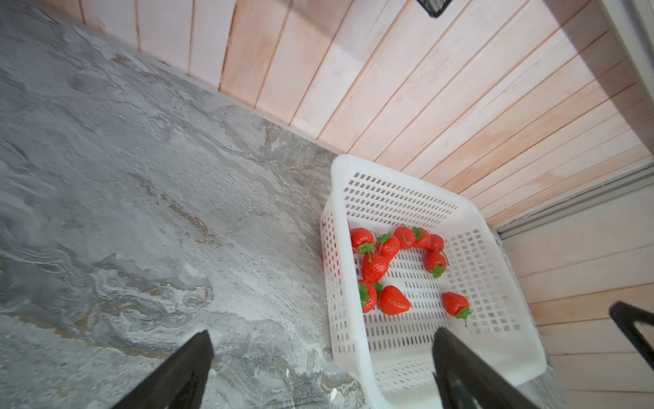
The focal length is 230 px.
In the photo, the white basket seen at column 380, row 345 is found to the right of the gripper.
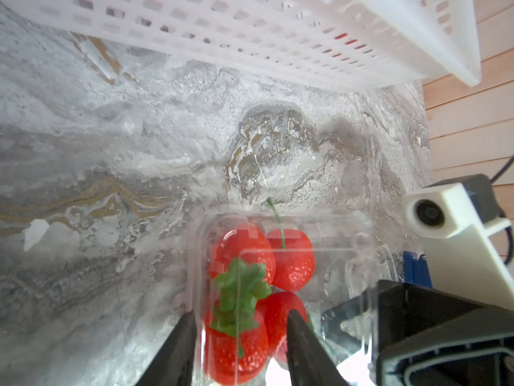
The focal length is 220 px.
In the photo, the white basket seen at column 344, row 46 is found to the right of the gripper.
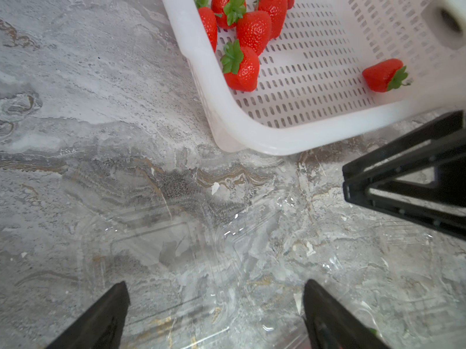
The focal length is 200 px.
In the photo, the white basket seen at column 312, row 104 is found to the right of the gripper.
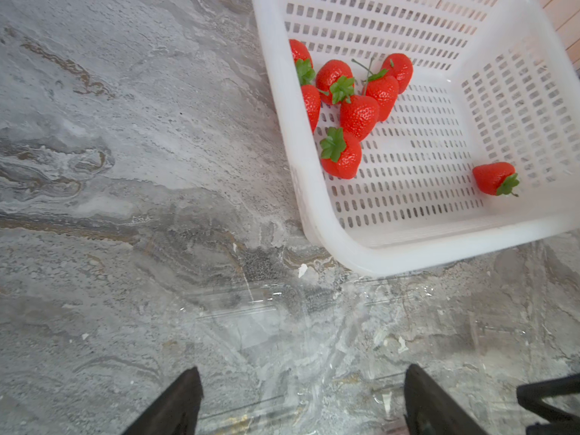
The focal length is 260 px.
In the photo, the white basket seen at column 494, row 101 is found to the right of the gripper.
